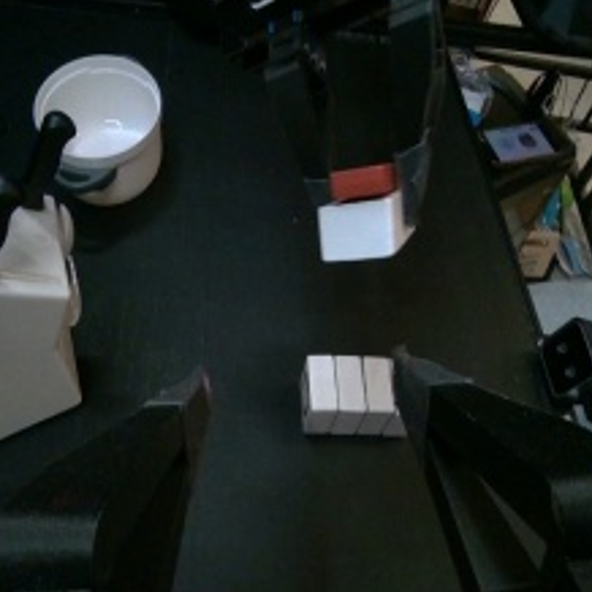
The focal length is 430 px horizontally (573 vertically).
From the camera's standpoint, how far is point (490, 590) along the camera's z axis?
0.10 metres

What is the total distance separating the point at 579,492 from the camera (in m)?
0.07

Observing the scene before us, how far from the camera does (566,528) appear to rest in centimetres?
7.2

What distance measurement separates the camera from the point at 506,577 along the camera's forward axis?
0.10m
